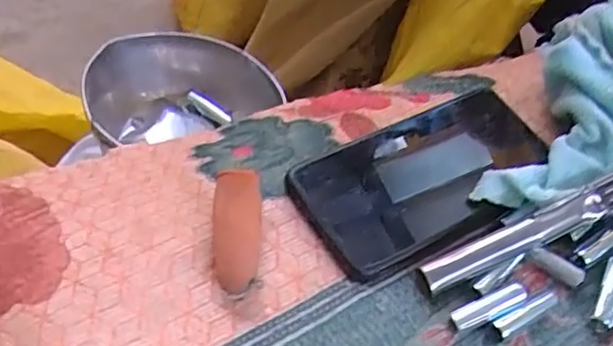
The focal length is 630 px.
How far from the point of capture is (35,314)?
284 mm

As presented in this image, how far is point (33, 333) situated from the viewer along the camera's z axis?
27.9cm

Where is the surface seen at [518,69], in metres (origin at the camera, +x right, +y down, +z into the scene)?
(0.155, -0.075, 0.459)

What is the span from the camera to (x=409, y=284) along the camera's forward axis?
0.327 meters

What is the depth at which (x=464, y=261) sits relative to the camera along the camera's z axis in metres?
0.324

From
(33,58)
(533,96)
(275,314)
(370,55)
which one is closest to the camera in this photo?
(275,314)

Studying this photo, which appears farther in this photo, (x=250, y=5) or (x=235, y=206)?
(x=250, y=5)

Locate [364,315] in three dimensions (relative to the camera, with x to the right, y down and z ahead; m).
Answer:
(0.028, 0.070, 0.308)

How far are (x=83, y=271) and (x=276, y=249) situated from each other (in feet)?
0.309

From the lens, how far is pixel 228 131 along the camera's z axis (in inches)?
16.17

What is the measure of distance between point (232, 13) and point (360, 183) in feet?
2.902

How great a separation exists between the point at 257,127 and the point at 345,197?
3.81 inches

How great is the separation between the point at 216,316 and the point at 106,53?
0.246m

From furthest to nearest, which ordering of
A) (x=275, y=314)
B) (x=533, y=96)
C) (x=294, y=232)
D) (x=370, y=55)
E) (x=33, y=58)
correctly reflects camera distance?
(x=33, y=58), (x=370, y=55), (x=533, y=96), (x=294, y=232), (x=275, y=314)

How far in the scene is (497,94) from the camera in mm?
425

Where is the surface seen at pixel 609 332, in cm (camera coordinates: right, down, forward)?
(15.9, 8.4, 33.0)

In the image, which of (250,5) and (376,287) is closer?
(376,287)

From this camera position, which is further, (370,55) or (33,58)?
(33,58)

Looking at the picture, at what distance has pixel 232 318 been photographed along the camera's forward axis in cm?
29.7

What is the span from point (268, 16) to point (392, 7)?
18.9 centimetres

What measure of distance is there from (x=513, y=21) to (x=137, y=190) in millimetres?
467

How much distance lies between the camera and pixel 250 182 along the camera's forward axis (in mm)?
325

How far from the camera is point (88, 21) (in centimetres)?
103.1
